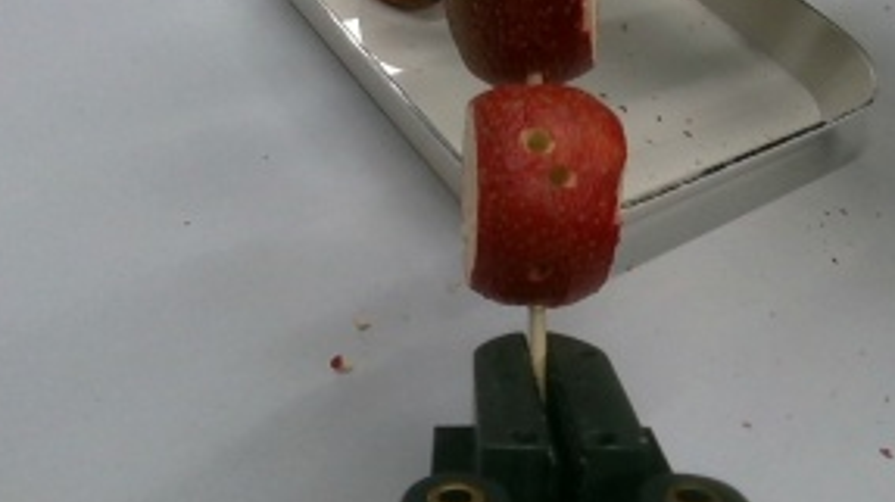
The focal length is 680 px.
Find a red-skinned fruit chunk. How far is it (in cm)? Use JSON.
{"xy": [544, 135], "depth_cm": 8.2}
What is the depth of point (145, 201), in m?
0.148
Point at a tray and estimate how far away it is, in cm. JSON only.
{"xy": [734, 79], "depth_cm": 21.4}
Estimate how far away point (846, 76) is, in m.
0.209
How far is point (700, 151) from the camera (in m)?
0.190
